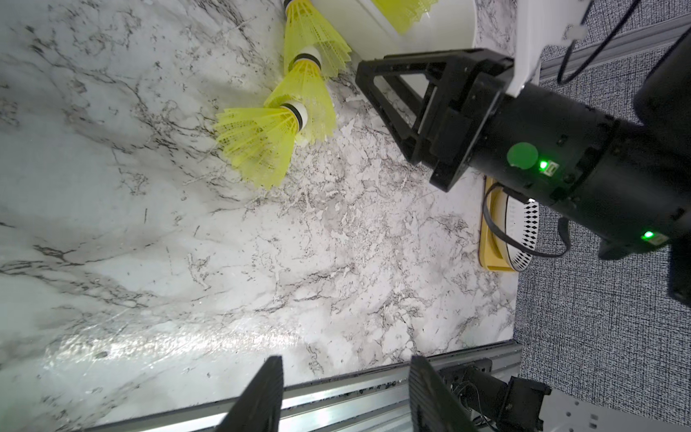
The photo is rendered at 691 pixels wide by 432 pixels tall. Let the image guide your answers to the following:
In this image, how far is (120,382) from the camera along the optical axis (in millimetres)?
188

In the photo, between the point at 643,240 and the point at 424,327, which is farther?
the point at 424,327

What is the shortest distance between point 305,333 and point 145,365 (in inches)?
5.43

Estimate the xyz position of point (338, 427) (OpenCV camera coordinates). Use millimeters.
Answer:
(-8, 232, 322)

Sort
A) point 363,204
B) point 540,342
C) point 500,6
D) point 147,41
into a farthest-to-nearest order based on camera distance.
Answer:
1. point 540,342
2. point 500,6
3. point 363,204
4. point 147,41

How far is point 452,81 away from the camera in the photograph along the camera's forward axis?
0.150 metres

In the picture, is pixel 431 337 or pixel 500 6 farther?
pixel 500 6

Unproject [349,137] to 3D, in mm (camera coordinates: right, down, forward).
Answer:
(5, -85, 314)

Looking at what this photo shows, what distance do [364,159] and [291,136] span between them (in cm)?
12.7

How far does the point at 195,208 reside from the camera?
0.702 feet

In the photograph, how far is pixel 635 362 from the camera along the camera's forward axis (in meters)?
0.583

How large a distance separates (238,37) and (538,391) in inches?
22.43

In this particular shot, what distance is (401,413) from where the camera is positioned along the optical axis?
39.8cm

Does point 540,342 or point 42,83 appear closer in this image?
point 42,83

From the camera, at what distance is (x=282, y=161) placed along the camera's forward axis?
0.231 meters

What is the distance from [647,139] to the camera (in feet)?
0.439

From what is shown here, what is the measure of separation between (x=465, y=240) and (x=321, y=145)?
0.347 meters

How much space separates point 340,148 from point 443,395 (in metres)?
0.262

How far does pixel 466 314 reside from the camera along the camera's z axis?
517 mm

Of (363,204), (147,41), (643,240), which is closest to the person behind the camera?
(643,240)

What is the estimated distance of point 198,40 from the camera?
210 mm

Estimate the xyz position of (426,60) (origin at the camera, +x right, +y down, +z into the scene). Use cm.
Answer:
(5.0, -9.0, 16.8)

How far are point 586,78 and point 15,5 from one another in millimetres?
1054
